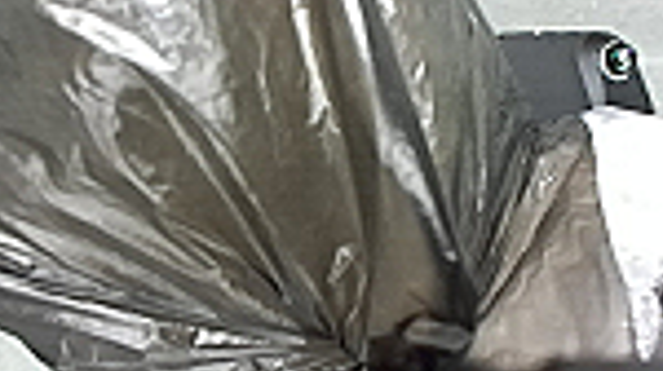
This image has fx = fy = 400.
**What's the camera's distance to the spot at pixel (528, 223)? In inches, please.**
5.2

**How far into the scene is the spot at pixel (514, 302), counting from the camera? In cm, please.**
12.8

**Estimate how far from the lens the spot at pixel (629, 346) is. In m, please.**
0.138

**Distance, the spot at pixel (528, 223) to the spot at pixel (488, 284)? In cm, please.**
2.5

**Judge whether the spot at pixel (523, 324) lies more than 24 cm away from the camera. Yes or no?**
No.

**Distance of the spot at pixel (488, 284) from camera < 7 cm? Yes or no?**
No.

